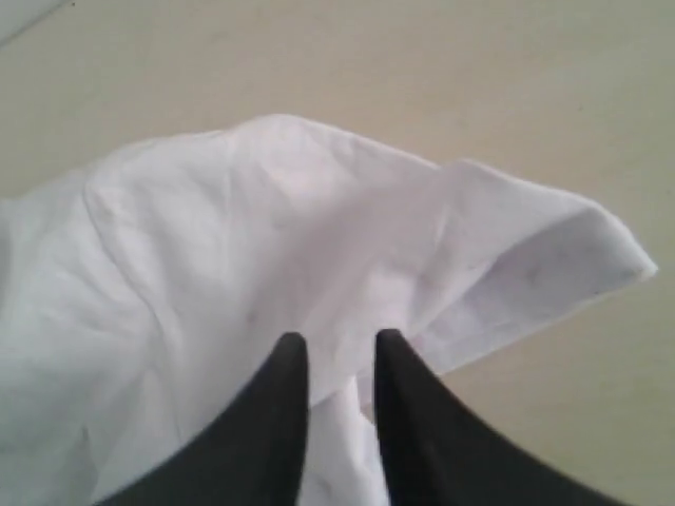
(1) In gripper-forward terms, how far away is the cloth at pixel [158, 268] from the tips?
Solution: Roughly 7.7 cm
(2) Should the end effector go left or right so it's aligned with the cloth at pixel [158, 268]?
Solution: Left
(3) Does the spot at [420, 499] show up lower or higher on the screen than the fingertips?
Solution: Lower
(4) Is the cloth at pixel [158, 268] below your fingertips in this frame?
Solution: No
